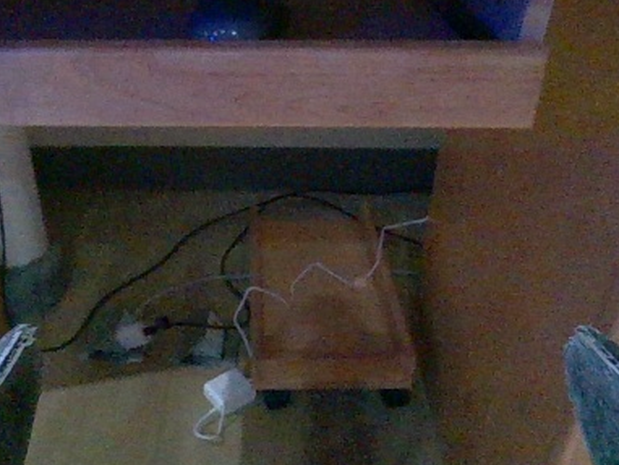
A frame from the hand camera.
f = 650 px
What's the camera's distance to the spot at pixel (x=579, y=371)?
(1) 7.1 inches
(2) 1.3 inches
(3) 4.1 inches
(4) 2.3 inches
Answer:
(3)
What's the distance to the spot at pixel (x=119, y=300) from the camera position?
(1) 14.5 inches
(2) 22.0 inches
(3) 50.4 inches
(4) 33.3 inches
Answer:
(3)
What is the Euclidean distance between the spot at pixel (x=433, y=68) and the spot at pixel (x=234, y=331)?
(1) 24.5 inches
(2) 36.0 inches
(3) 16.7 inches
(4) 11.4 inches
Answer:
(2)
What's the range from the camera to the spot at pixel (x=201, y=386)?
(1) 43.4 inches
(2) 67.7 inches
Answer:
(1)
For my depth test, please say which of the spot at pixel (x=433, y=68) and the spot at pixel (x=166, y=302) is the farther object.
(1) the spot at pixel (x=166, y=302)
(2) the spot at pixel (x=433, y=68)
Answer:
(1)
